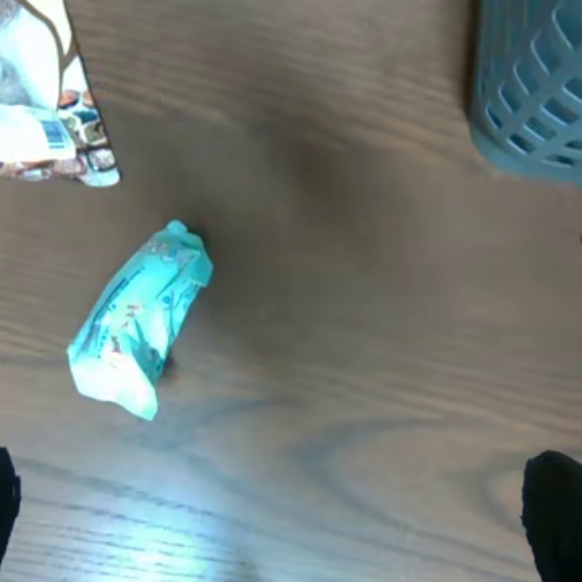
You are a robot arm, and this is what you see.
Query: How far is the fingertip position from the teal packet seen at (123,341)?
[A] 0.21 m
[B] 0.10 m
[C] 1.01 m
[D] 0.46 m
Result: [A] 0.21 m
